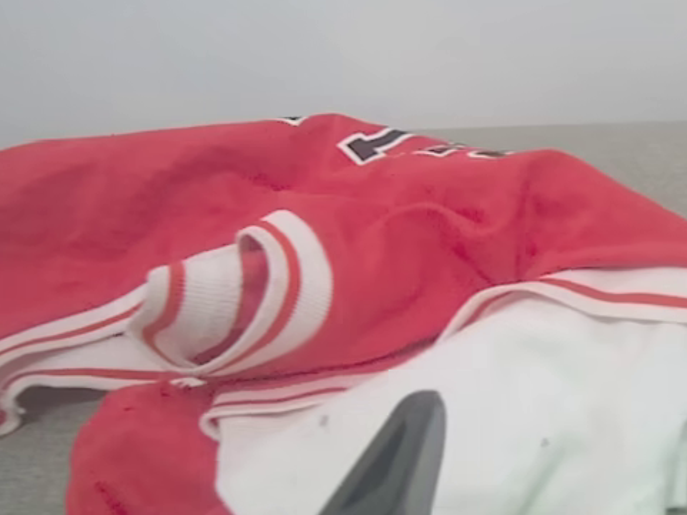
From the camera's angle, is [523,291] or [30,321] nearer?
[523,291]

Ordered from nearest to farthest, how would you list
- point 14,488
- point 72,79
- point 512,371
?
point 512,371
point 14,488
point 72,79

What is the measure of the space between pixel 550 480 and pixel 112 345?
6.38 inches

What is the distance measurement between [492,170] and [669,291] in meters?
0.072

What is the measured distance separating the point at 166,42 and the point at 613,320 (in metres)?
0.549

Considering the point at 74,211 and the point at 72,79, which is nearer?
the point at 74,211

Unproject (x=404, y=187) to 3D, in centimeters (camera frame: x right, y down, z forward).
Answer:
(2.0, -2.3, 24.0)

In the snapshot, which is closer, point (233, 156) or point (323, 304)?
point (323, 304)

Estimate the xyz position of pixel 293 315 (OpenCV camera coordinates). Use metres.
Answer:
(-0.013, 0.016, 0.203)

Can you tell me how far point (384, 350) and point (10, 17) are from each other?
577 millimetres

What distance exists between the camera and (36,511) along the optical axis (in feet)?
0.763

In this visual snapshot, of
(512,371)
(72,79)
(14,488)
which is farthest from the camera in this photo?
(72,79)

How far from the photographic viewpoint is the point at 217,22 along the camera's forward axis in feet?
2.068

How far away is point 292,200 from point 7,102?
55.6 cm

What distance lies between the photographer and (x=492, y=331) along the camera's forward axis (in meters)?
0.184

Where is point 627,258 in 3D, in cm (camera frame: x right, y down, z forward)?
(7.9, 0.0, 19.0)

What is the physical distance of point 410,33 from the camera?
0.594 m

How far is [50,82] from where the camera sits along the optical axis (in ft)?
2.285

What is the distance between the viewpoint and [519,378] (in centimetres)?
17.2

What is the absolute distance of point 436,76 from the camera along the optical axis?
23.97 inches

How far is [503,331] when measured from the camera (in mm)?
183

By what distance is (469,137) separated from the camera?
1.347 feet

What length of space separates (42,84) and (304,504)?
62.1 centimetres
